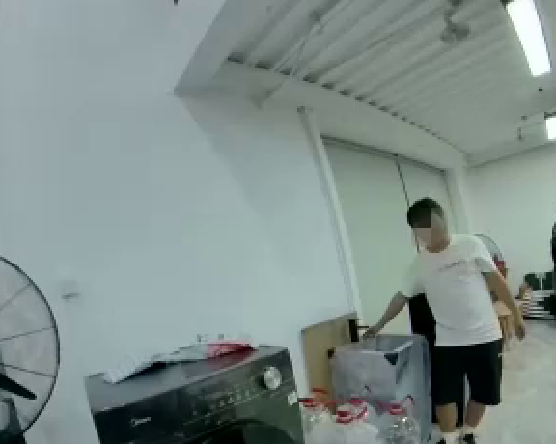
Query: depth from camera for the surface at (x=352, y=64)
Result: It's roughly 2.499 metres from the lens.
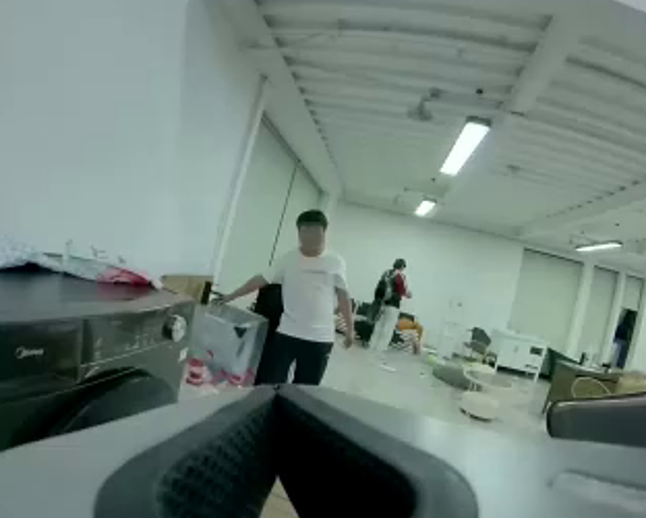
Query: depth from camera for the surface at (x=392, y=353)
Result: It's roughly 5.324 metres from the lens.
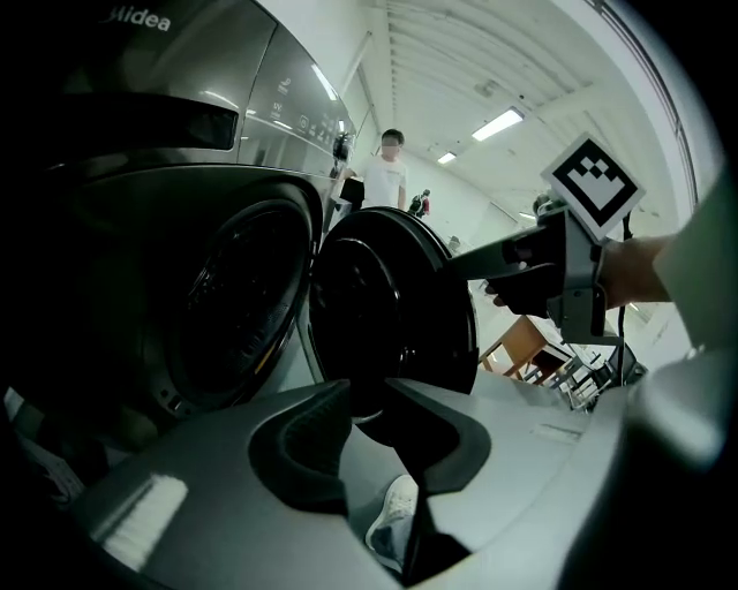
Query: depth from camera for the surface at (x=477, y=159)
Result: It's roughly 3.050 metres from the lens.
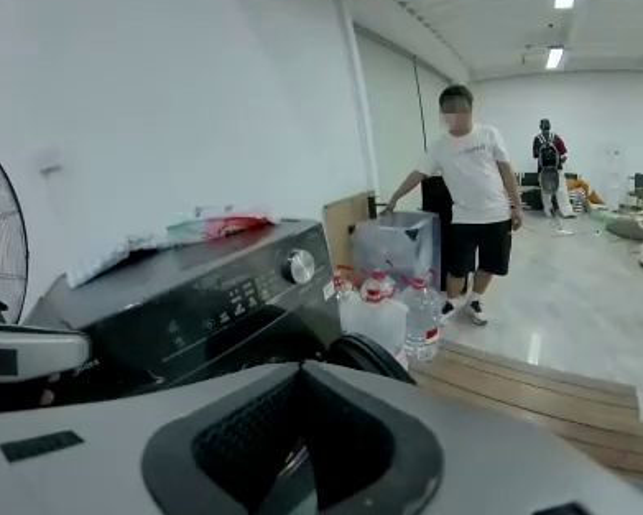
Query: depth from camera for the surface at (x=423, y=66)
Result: It's roughly 2.898 metres from the lens.
